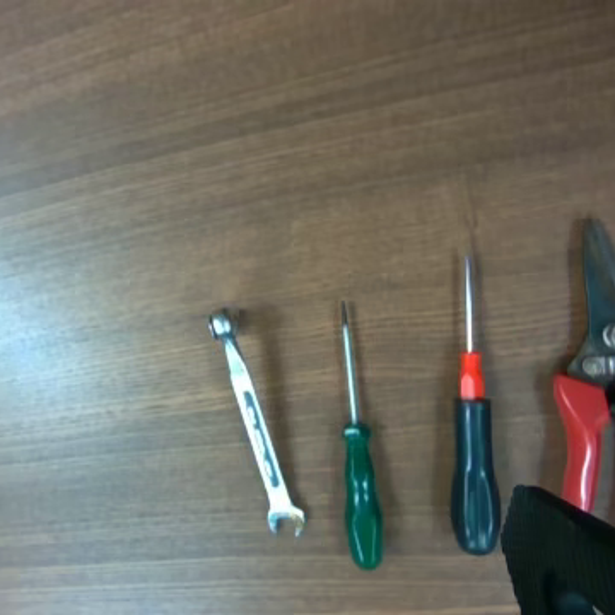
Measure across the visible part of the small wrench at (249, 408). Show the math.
True size ≈ 11.8 cm
Opposite edges: (217, 313), (286, 518)
Size in the image = sqrt((286 - 217)^2 + (518 - 313)^2) = 216 px
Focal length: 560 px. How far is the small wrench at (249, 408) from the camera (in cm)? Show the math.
Distance = focal length * true size / size in the image = 560 * 11.8 / 216 = 30.6 cm
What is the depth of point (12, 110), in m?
0.357
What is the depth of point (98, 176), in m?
0.340
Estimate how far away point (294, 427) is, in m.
0.306
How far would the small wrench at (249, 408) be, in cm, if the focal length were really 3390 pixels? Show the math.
Distance = focal length * true size / size in the image = 3390 * 11.8 / 216 = 185.2 cm
